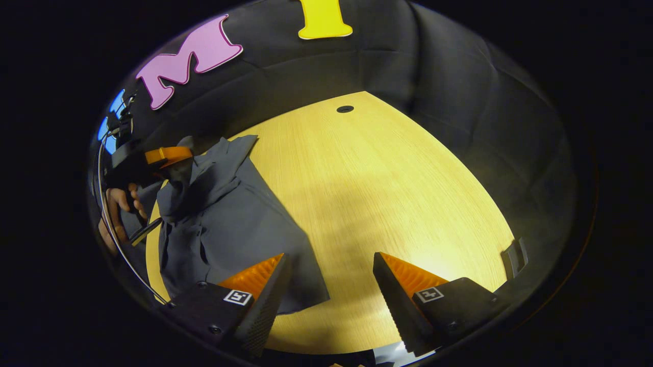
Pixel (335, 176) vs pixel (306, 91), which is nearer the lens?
Pixel (335, 176)
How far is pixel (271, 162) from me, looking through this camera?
38.8 centimetres
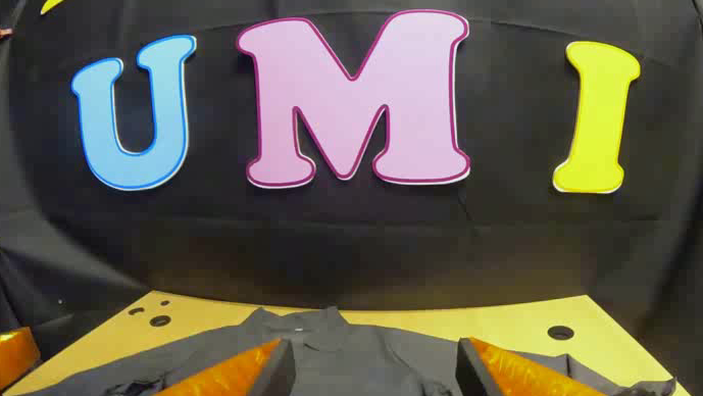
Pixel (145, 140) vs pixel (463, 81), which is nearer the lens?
Pixel (463, 81)
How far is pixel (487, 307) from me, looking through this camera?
62.3 centimetres
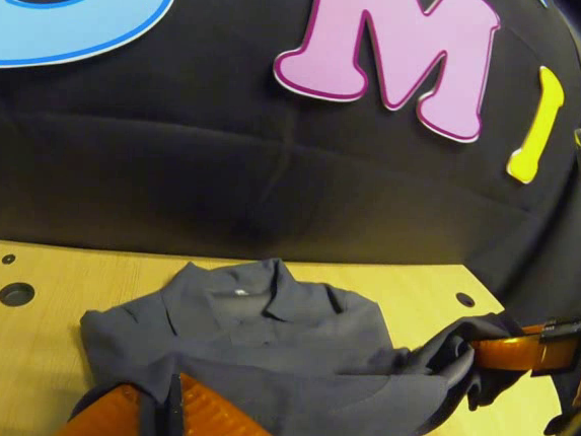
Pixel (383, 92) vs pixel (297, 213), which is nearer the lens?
Pixel (383, 92)
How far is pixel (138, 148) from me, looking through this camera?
33.2 centimetres
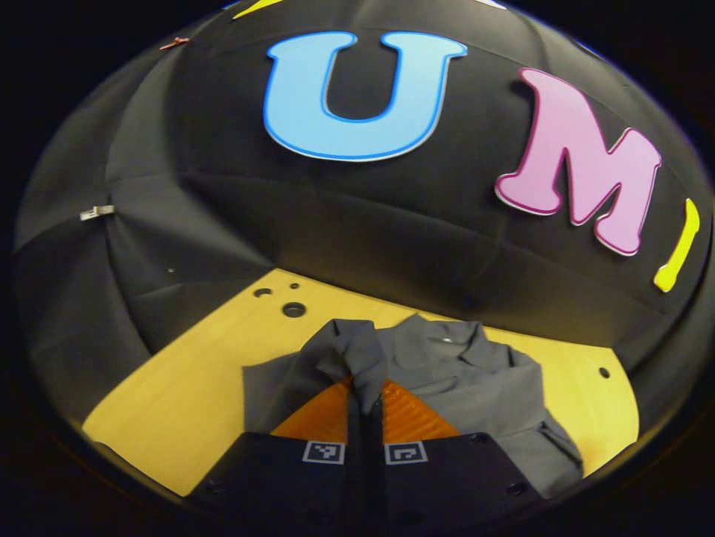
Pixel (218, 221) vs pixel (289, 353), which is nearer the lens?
Pixel (289, 353)
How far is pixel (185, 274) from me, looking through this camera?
54.1 centimetres
